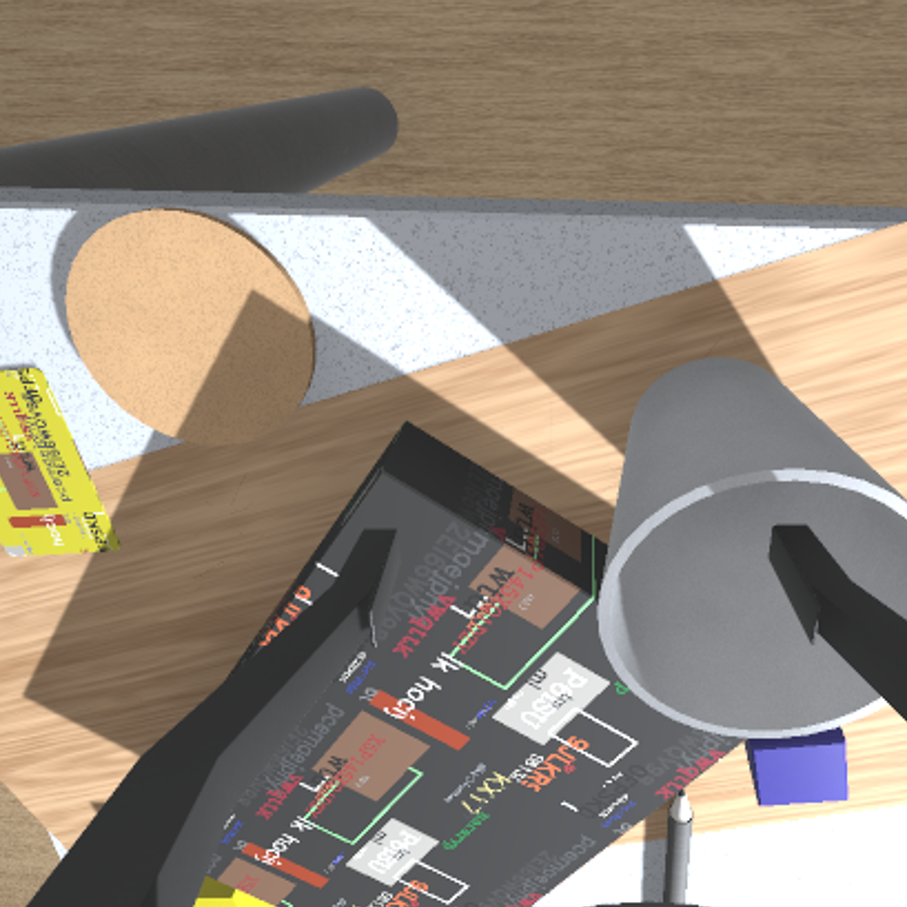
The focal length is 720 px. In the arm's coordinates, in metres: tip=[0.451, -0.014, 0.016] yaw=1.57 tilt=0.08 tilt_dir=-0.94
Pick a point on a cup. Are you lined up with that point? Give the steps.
Cup: at (715, 573)
Going straight down, the gripper lands at: (585, 382)
Offset right in the picture ~ 0.044 m
Offset up in the picture ~ -0.052 m
Picture right, in the arm's axes = (cos(yaw), sin(yaw)) = (cos(1.57), sin(1.57)) = (0.001, 1.000)
Picture up, in the arm's axes = (-sin(yaw), cos(yaw)) = (-1.000, 0.001)
Move = offset right * picture right + offset up * picture up = 0.044 * (0.001, 1.000) + (-0.052) * (-1.000, 0.001) = (0.052, 0.044) m
Target = tip + move = (0.451, -0.014) + (0.052, 0.044) = (0.503, 0.030) m
Distance to move = sqrt(0.052**2 + 0.044**2) = 0.068 m
Lined up (within 0.02 m)? 0.068 >= 0.02, so no
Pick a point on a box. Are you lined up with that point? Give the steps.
Box: at (455, 719)
Going straight down, the gripper lands at: (585, 382)
Offset right in the picture ~ -0.050 m
Offset up in the picture ~ -0.131 m
Picture right, in the arm's axes = (cos(yaw), sin(yaw)) = (cos(1.57), sin(1.57)) = (0.001, 1.000)
Picture up, in the arm's axes = (-sin(yaw), cos(yaw)) = (-1.000, 0.001)
Move = offset right * picture right + offset up * picture up = -0.050 * (0.001, 1.000) + (-0.131) * (-1.000, 0.001) = (0.131, -0.050) m
Target = tip + move = (0.451, -0.014) + (0.131, -0.050) = (0.582, -0.064) m
Distance to move = sqrt(0.131**2 + (-0.050)**2) = 0.140 m
Lined up (within 0.02 m)? 0.140 >= 0.02, so no
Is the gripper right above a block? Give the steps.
Block: at (799, 768)
Going straight down, the gripper lands at: (585, 382)
Offset right in the picture ~ 0.086 m
Offset up in the picture ~ -0.151 m
Picture right, in the arm's axes = (cos(yaw), sin(yaw)) = (cos(1.57), sin(1.57)) = (0.001, 1.000)
Picture up, in the arm's axes = (-sin(yaw), cos(yaw)) = (-1.000, 0.001)
Move = offset right * picture right + offset up * picture up = 0.086 * (0.001, 1.000) + (-0.151) * (-1.000, 0.001) = (0.151, 0.086) m
Target = tip + move = (0.451, -0.014) + (0.151, 0.086) = (0.602, 0.072) m
Distance to move = sqrt(0.151**2 + 0.086**2) = 0.174 m
Lined up (within 0.02 m)? 0.174 >= 0.02, so no
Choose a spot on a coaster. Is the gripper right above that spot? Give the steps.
Coaster: at (191, 327)
Going straight down, the gripper lands at: (585, 382)
Offset right in the picture ~ -0.140 m
Offset up in the picture ~ 0.022 m
Picture right, in the arm's axes = (cos(yaw), sin(yaw)) = (cos(1.57), sin(1.57)) = (0.001, 1.000)
Picture up, in the arm's axes = (-sin(yaw), cos(yaw)) = (-1.000, 0.001)
Move = offset right * picture right + offset up * picture up = -0.140 * (0.001, 1.000) + 0.022 * (-1.000, 0.001) = (-0.022, -0.140) m
Target = tip + move = (0.451, -0.014) + (-0.022, -0.140) = (0.429, -0.154) m
Distance to move = sqrt((-0.022)**2 + (-0.140)**2) = 0.142 m
Lined up (within 0.02 m)? 0.142 >= 0.02, so no
